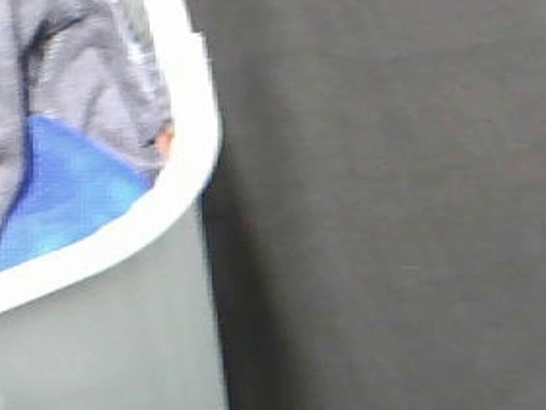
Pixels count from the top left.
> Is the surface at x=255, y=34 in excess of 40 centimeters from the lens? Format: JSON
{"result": true}
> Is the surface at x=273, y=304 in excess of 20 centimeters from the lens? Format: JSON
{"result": true}
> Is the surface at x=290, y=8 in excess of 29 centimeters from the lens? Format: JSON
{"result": true}
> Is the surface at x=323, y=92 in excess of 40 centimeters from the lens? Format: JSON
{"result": true}
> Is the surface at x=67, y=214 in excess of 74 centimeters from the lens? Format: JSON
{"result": false}
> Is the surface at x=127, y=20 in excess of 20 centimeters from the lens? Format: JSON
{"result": true}
